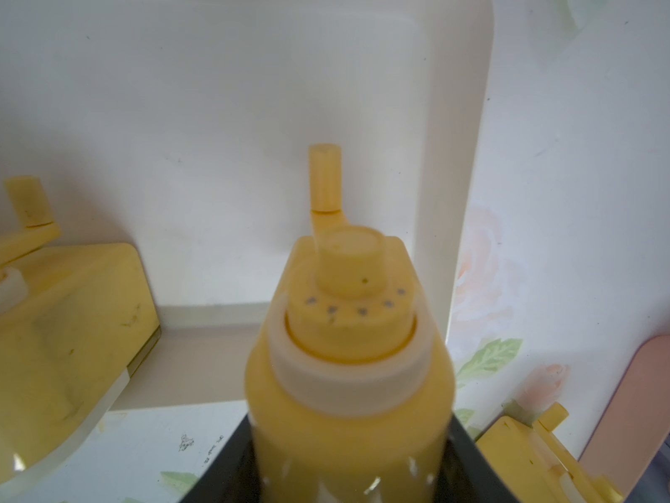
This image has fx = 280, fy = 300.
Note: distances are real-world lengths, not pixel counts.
**Question:** Distance between point column 506, row 419 and point column 144, row 389 please
**Answer:** Approximately 26.5 centimeters.

**Question:** Is point column 221, row 74 farther from the camera than point column 588, row 237? Yes or no?
**Answer:** No.

**Question:** I need to know: is point column 222, row 267 over 40 centimeters from the camera? Yes or no?
**Answer:** No.

**Question:** Let me know the depth of point column 506, row 419.
**Answer:** Approximately 23.3 centimeters.

**Question:** How far away does point column 521, row 156 sit from the point where this was shot?
**Answer:** Approximately 16.0 centimeters.

